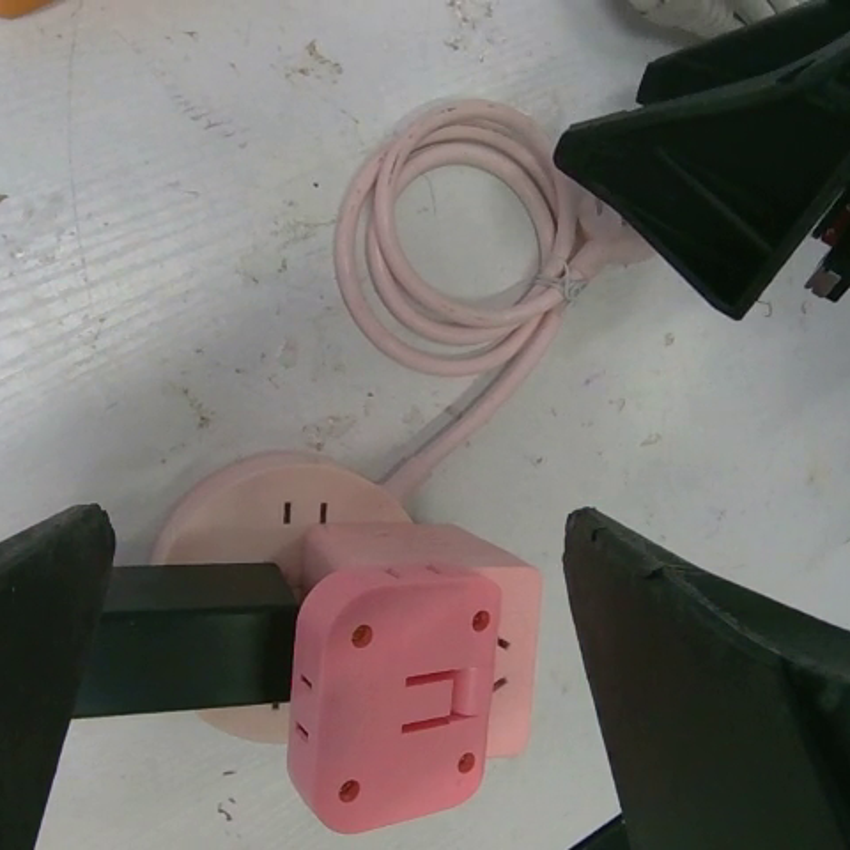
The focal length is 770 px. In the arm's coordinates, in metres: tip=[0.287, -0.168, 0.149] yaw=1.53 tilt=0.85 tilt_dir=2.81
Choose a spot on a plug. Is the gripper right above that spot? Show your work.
Plug: at (394, 656)
Where the gripper would land: (230, 450)
Gap right in the image ≈ 0.025 m
Gap up in the image ≈ -0.041 m
Image right, in the arm's axes = (cos(yaw), sin(yaw)) = (cos(1.53), sin(1.53)) = (0.041, 0.999)
Image up, in the arm's axes = (-sin(yaw), cos(yaw)) = (-0.999, 0.041)
Move = gap right * image right + gap up * image up = 0.025 * (0.041, 0.999) + (-0.041) * (-0.999, 0.041) = (0.042, 0.023) m
New position = tip + move = (0.287, -0.168) + (0.042, 0.023) = (0.329, -0.145) m
Distance to move = sqrt(0.042^2 + 0.023^2) = 0.048 m
Lined up (within 0.02 m)? 0.048 >= 0.02, so no
